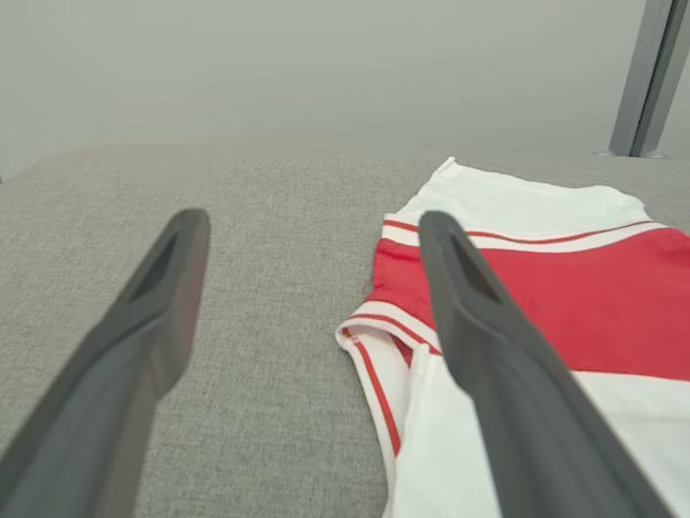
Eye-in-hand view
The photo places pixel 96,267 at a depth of 0.327 m.
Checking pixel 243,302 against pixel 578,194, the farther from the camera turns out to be pixel 578,194.
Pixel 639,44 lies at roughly 0.672 m from the camera.
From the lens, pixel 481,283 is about 0.088 m away.
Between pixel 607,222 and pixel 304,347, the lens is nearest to pixel 304,347.
